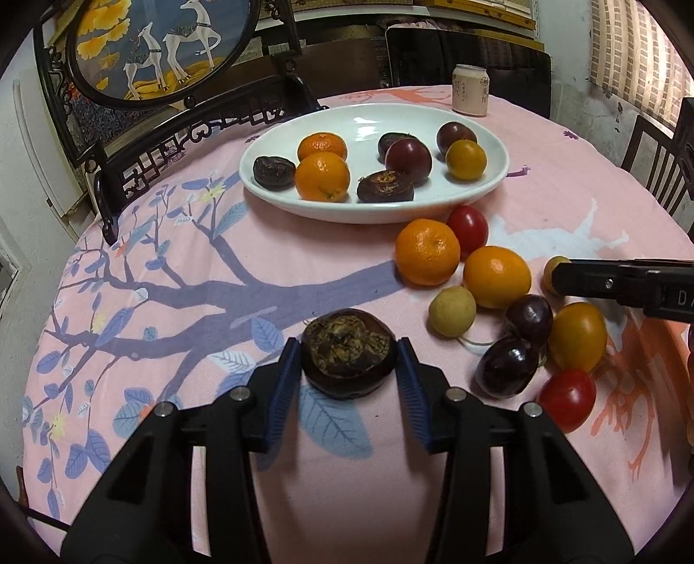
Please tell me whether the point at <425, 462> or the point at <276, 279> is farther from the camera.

point at <276, 279>

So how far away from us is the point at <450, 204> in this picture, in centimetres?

14.8

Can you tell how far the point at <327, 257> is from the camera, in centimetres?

17.3

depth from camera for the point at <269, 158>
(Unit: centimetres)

21.1

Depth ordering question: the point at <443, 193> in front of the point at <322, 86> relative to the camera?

yes

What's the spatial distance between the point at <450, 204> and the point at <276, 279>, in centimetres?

11.7

